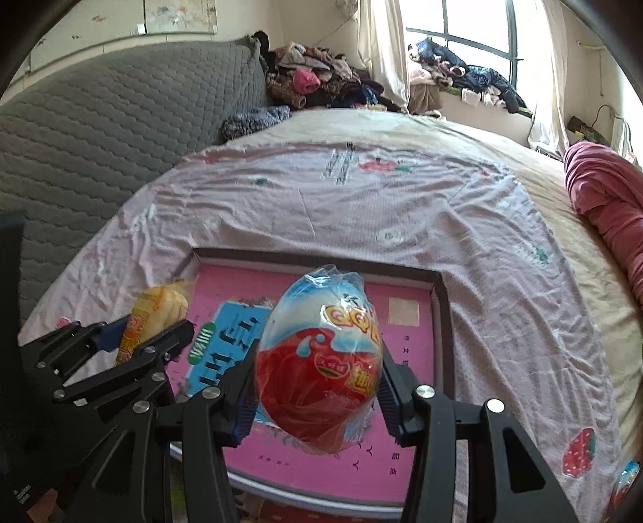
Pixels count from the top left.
Is it pixel (322,314) or pixel (472,241) that's closer to the camera? Answer: pixel (322,314)
Report the point-to-point distance between pixel (127,297) and pixel (207,384). In cm, please. Just the number. Answer: 21.2
So how far away from us is pixel (405,485) in this picture? In cm, please. Just the number. Answer: 12.9
Can you tell me whether pixel (410,258) or pixel (207,384) is closer to the camera? Answer: pixel (207,384)
Report the point-to-point distance between pixel (405,485) and pixel (472,241). In cm, please. Just the number. Answer: 29.3
How far back from the lens is pixel (353,85)? In cm, please. Just the number. Answer: 122.5
Between pixel (353,85) and pixel (322,314), how far is it? In cm, please. Just the number. Answer: 173.8
